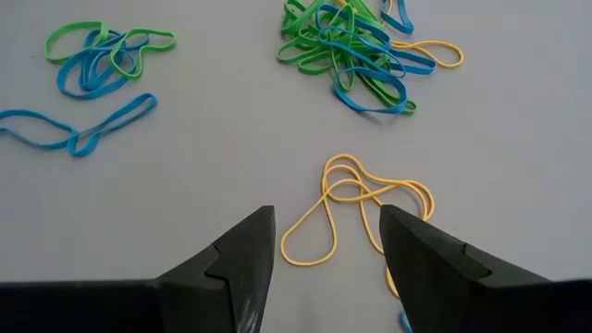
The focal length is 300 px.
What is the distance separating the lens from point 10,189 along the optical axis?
22.8cm

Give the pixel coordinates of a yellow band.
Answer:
[362, 197]

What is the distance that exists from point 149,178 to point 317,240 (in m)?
0.137

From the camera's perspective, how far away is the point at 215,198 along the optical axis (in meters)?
0.224

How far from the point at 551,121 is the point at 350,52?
18.0 cm

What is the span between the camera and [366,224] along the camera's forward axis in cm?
21.3

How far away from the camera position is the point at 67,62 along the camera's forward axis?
10.80 inches

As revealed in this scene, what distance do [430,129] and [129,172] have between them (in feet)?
0.803

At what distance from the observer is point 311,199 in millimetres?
223

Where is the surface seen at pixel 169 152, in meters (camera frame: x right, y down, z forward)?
(-0.105, -0.013, 0.241)

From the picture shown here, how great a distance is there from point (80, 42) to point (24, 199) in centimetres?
16.4

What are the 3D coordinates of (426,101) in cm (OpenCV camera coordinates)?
(11.0, -5.8, 26.0)

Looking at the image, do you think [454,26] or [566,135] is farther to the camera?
[454,26]

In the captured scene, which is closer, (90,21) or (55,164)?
(55,164)

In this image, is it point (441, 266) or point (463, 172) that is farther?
point (463, 172)

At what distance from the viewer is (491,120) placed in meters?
0.251

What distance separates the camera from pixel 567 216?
0.215m

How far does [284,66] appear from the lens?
0.278 m
